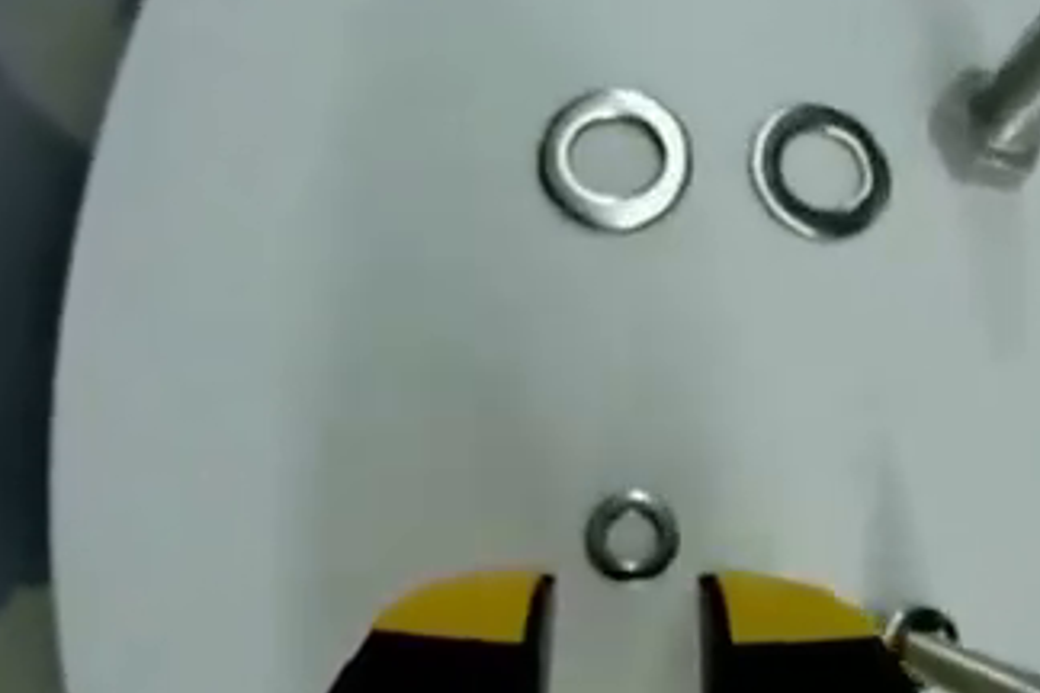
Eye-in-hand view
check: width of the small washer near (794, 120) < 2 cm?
nope

